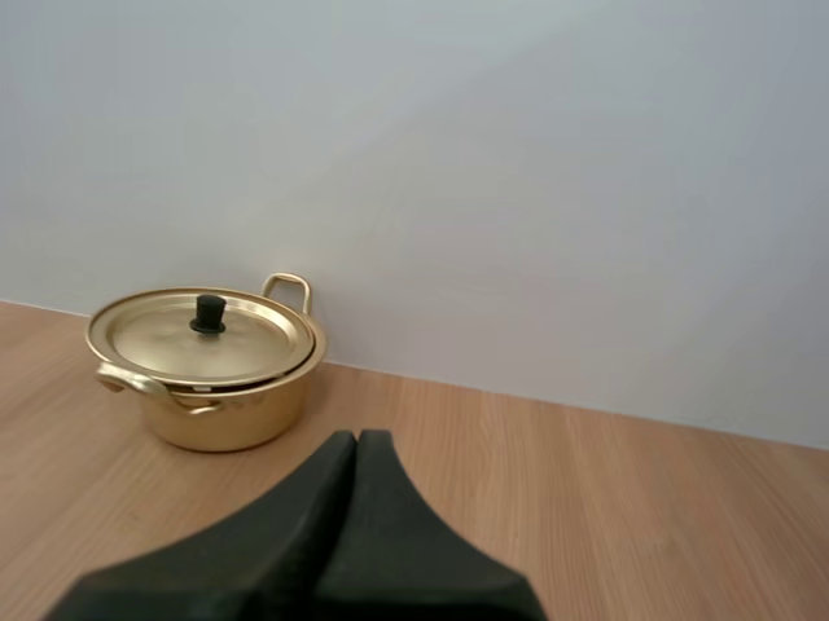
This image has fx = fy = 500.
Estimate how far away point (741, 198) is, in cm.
40.9
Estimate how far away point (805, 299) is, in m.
0.436
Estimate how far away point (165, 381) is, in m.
0.326
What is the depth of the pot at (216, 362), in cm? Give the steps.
Actual size ~ 15.6 cm
Opposite edges: (102, 383), (324, 352)
Size in the image = sqrt((324 - 102)**2 + (383 - 352)**2) = 224 px
Distance = focal length * actual size / size in the image = 500 * 15.6 / 224 = 34.8 cm
